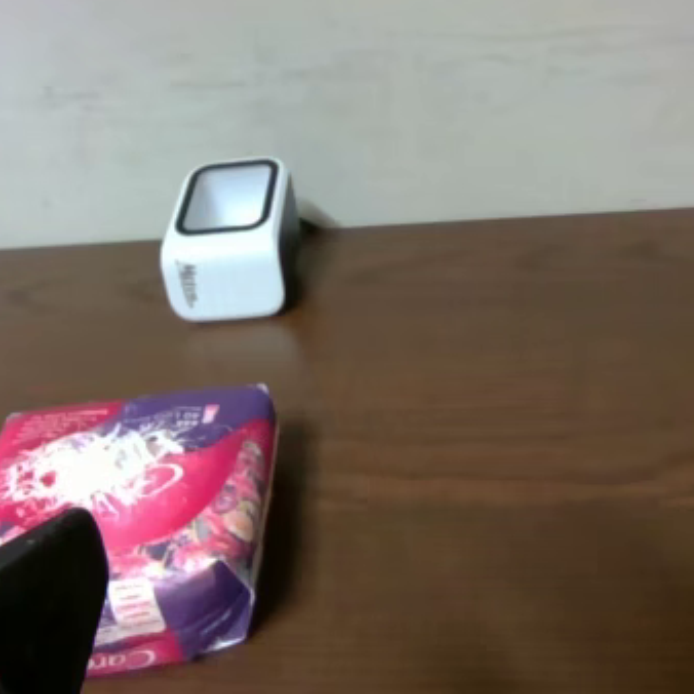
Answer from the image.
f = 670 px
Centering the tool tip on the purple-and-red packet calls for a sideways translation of 113 millimetres left.
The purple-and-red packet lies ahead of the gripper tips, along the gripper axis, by 154 millimetres.
